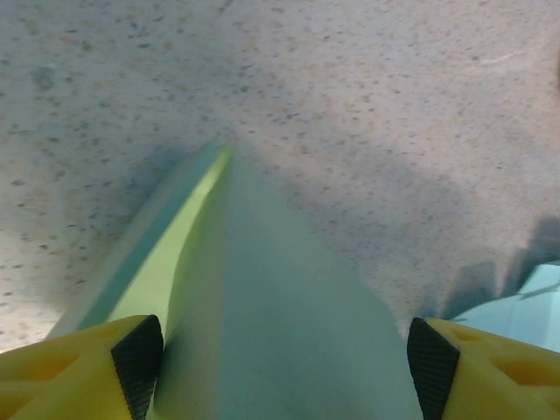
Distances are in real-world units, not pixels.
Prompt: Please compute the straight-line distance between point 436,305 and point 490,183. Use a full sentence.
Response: Measured in 3D, the distance from point 436,305 to point 490,183 is 120 mm.

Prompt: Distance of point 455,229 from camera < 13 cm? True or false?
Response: False.

